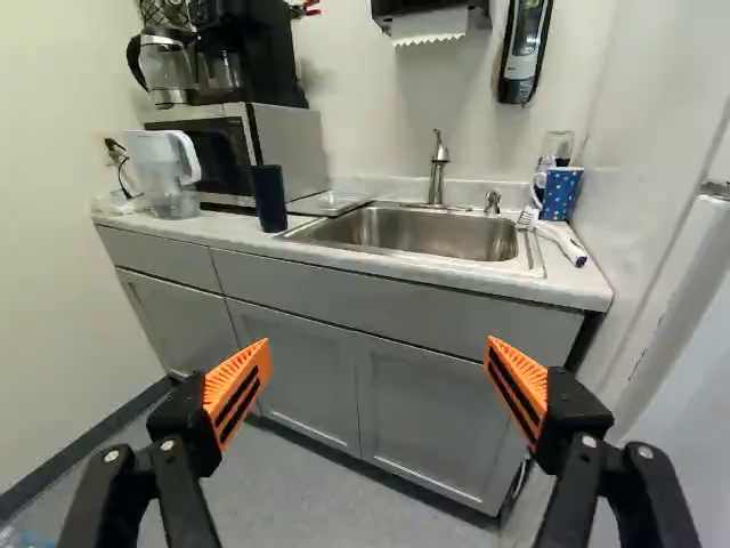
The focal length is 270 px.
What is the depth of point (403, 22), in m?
0.694
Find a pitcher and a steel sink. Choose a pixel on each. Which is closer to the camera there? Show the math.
Pitcher: at (162, 171), depth ~ 78.4 cm
Steel sink: at (415, 232), depth ~ 93.7 cm
Compare the depths: 78.4 < 93.7
Closer to the camera: pitcher
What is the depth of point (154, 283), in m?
0.942
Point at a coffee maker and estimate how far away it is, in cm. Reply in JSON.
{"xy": [245, 51], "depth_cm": 79.3}
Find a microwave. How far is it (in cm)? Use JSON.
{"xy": [299, 147], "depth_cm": 97.0}
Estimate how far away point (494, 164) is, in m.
0.910
